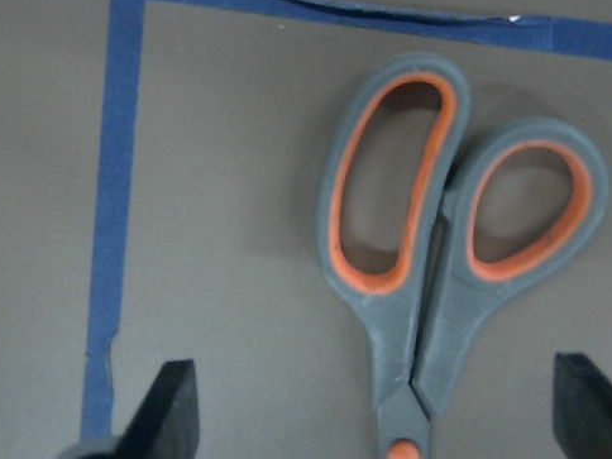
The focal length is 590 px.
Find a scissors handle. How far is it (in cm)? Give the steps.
Pixel: (385, 300)
Opposite edges: (317, 210), (429, 236)
Size in the image = sqrt((429 - 317)^2 + (236 - 210)^2) = 115 px
Actual size: about 3.3 cm
Depth = focal length * actual size / size in the image = 590 * 3.3 / 115 = 16.9 cm
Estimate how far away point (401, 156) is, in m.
0.170
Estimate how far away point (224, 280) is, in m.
0.179
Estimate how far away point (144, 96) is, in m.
0.169
